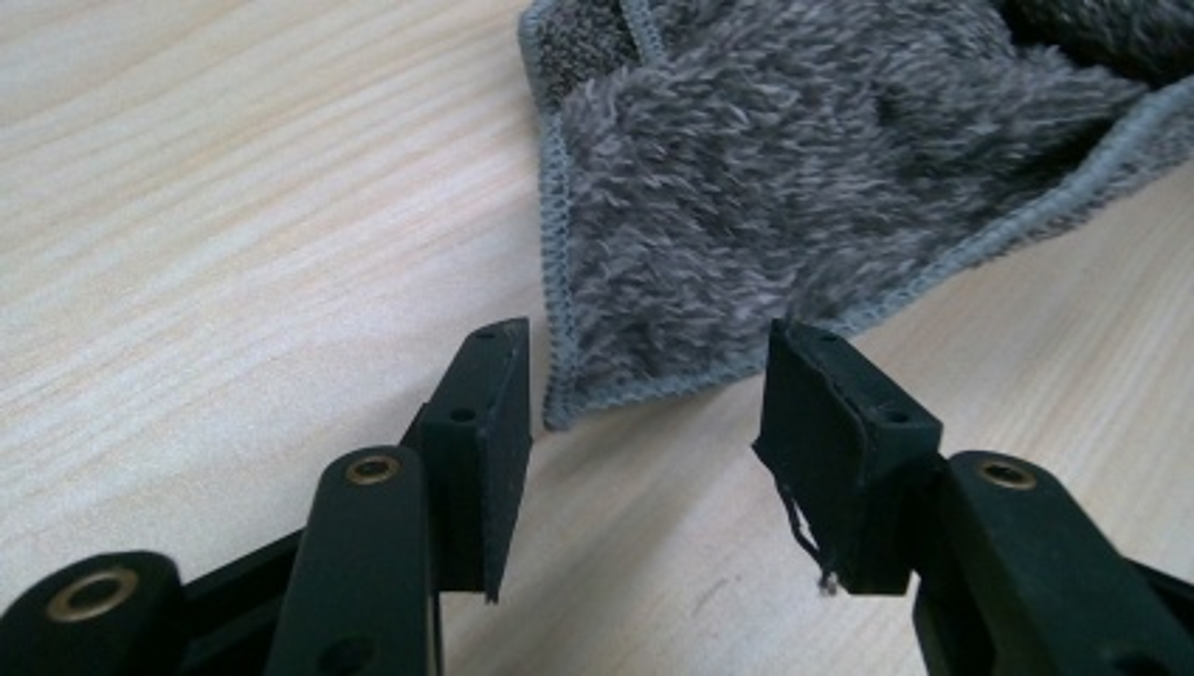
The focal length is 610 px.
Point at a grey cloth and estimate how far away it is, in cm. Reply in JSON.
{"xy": [789, 181], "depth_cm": 13.3}
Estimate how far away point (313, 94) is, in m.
0.150
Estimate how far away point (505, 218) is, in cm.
14.6
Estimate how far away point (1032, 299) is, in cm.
17.0
